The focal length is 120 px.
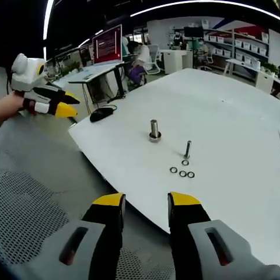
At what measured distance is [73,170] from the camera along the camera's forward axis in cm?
33.9

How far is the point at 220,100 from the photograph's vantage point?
497 mm

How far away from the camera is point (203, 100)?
0.508 metres

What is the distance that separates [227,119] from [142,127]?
0.332 metres

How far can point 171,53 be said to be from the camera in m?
2.572

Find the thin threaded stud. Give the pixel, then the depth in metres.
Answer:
(187, 149), 0.283 metres

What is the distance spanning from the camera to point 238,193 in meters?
0.199

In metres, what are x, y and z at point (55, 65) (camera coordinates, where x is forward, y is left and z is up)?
(3.467, 3.501, 3.083)

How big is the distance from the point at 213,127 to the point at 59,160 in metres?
0.567

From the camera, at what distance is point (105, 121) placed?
1.635 feet

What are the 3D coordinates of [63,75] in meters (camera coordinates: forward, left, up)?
(2.871, 2.359, 1.978)

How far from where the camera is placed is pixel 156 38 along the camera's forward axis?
3.686 m

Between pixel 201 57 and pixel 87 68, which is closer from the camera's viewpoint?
pixel 87 68

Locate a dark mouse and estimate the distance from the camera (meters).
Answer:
(100, 113), 0.508 meters

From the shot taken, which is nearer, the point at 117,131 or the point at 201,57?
the point at 117,131

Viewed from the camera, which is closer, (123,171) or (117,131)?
(123,171)

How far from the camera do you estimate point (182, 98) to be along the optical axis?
540 mm

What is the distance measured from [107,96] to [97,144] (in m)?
2.217

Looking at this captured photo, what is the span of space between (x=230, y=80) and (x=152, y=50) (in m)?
1.796
